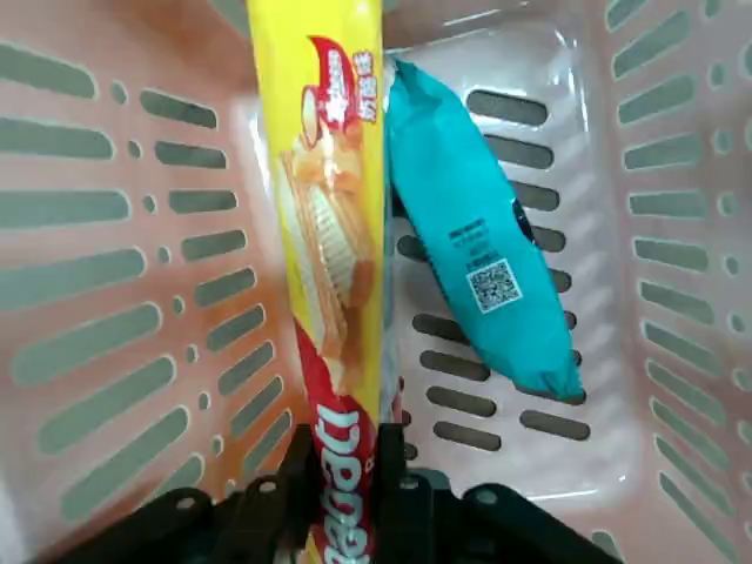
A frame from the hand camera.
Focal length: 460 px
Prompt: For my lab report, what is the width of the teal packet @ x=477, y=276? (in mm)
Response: 35mm

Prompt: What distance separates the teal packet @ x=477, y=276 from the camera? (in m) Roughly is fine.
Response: 0.16m

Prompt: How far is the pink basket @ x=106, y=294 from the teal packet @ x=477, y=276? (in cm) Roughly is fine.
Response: 11cm

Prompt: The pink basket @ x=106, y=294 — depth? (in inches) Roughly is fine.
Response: 5in

